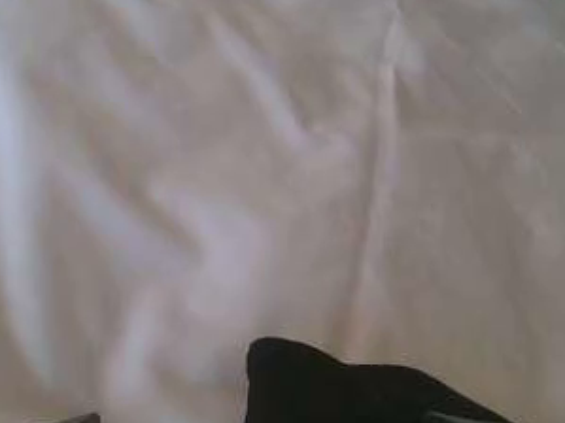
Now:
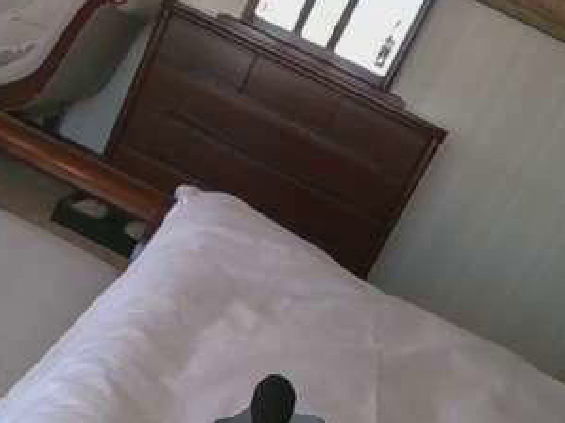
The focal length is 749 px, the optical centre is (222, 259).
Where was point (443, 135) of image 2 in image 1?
out of view
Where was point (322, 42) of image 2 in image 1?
out of view
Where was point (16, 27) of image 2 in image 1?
out of view
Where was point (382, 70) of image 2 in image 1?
out of view
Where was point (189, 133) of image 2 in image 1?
out of view
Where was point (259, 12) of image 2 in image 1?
out of view
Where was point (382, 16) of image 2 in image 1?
out of view
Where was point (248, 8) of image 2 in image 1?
out of view
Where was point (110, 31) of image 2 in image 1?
out of view
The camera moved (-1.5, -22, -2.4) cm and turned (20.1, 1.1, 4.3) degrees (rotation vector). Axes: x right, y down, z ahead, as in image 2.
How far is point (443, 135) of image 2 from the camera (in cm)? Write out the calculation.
Match in image 1: out of view, so can't triangulate
Estimated depth ≈ 275.1 cm
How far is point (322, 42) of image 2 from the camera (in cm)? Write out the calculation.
Match in image 1: out of view, so can't triangulate
Estimated depth ≈ 315.8 cm
